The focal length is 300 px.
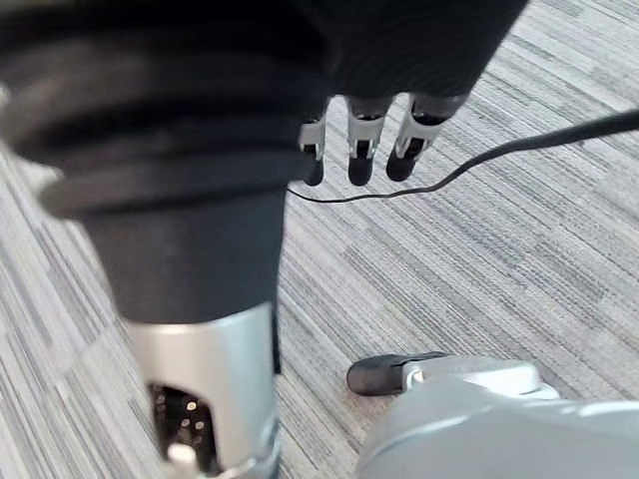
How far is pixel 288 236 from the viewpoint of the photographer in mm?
704

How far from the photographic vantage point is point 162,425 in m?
0.105

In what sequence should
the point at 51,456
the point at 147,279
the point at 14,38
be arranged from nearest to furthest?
the point at 14,38 < the point at 147,279 < the point at 51,456

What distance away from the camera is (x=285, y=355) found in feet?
2.068

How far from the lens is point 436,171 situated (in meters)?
0.647

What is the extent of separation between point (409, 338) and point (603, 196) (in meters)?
0.443

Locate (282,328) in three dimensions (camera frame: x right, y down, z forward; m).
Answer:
(-0.064, 0.169, 0.647)

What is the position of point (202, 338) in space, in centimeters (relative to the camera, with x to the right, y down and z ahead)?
(-3.5, 2.8, 9.5)

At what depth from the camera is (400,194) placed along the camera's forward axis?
657 millimetres

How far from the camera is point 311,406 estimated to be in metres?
0.591

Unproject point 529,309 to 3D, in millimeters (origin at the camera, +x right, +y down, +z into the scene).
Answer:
(389, 106, 536)

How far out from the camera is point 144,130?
0.073 meters

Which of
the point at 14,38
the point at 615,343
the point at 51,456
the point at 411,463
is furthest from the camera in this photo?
the point at 51,456

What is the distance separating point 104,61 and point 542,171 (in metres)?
0.733

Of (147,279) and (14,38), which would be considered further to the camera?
(147,279)

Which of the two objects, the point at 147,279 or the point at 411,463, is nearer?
the point at 147,279

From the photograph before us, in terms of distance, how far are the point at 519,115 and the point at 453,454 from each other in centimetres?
69.1

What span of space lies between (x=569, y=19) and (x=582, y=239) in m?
0.529

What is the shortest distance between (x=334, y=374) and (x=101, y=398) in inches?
21.83

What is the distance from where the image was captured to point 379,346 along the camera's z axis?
589 millimetres

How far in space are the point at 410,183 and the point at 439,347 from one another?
1.125 feet

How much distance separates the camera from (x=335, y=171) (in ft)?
2.342

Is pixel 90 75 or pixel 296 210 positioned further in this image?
pixel 296 210
